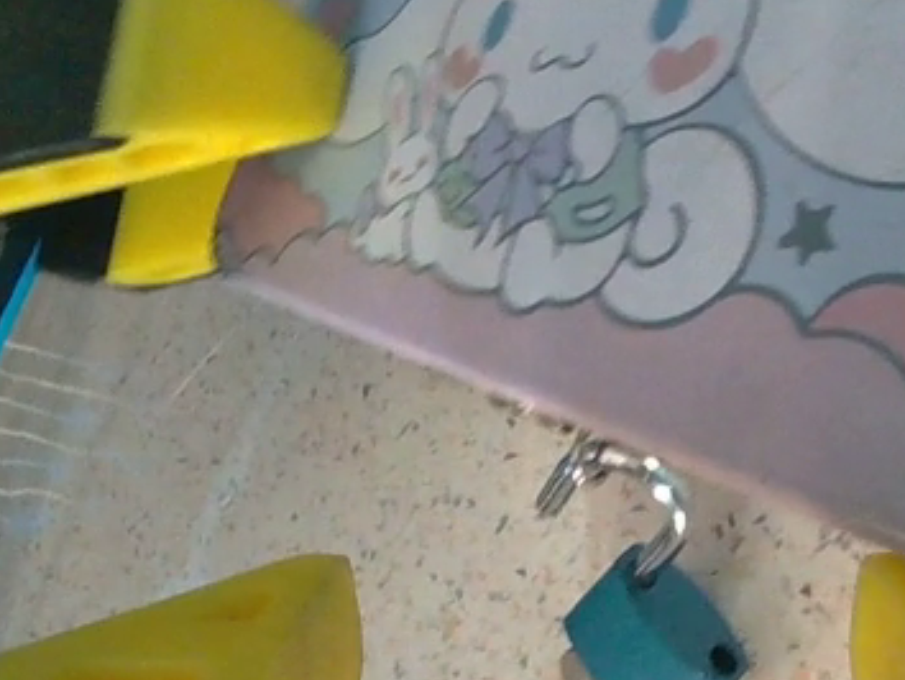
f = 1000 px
- how much distance between gripper fingers and the padlock at pixel (655, 655)
Report lengths in centimeters.
= 6.4
